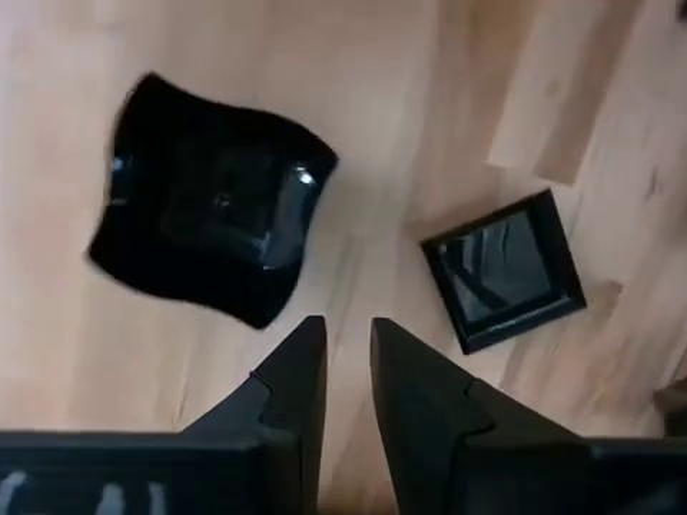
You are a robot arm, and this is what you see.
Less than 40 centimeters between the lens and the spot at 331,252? Yep
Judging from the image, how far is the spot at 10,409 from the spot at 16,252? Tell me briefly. roughly 9.1 centimeters
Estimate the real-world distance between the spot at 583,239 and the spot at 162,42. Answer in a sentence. The distance is about 22.0 centimeters.
